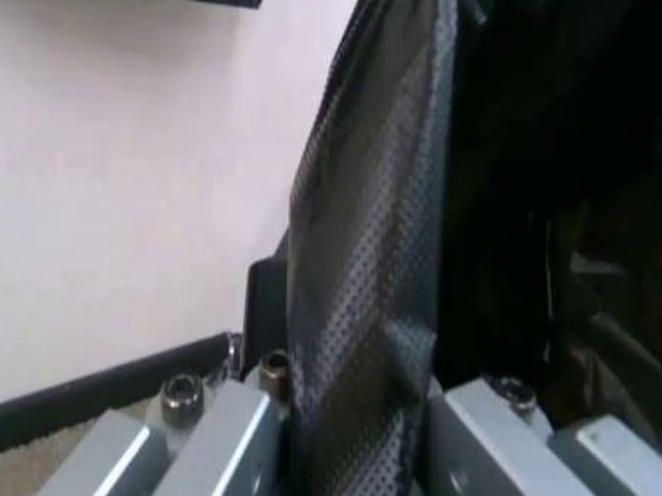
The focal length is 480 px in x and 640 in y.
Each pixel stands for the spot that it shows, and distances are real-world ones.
Q: What's the distance between the point at (62,250) and the point at (368,480)?
A: 47.2 centimeters
Q: What's the distance between the point at (152,377) and the point at (72,124)?
A: 30.0 centimeters
Q: What's the distance between the point at (228,149) and the point at (114,144)?
A: 14.0 centimeters
Q: What depth does the camera see the point at (228,149) at?
A: 55.3 centimeters
